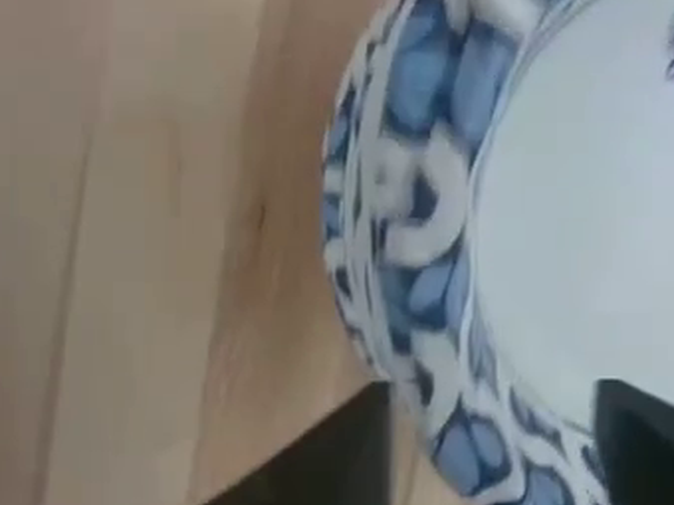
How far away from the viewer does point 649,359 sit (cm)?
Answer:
17.2 centimetres.
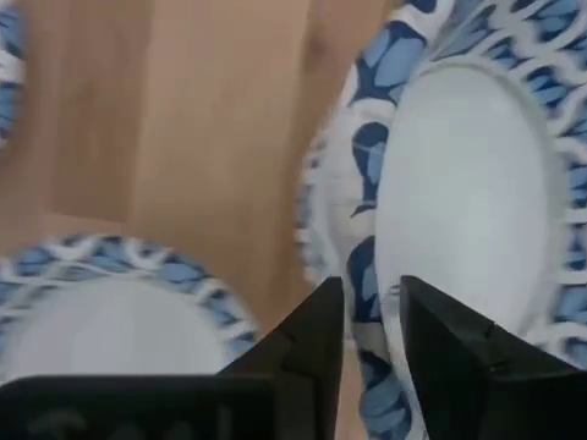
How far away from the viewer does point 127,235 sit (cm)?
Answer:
24.3 centimetres.
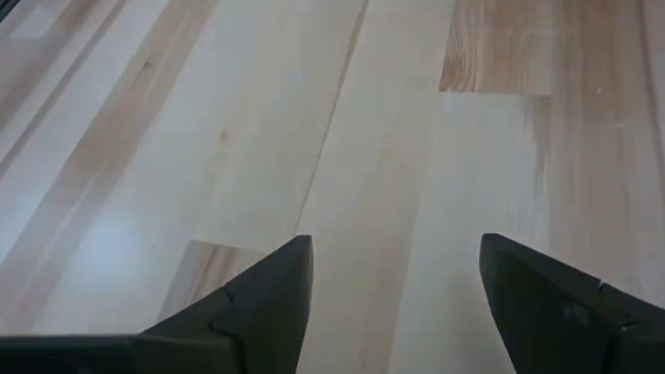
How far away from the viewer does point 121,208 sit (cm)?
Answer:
18.1 centimetres.
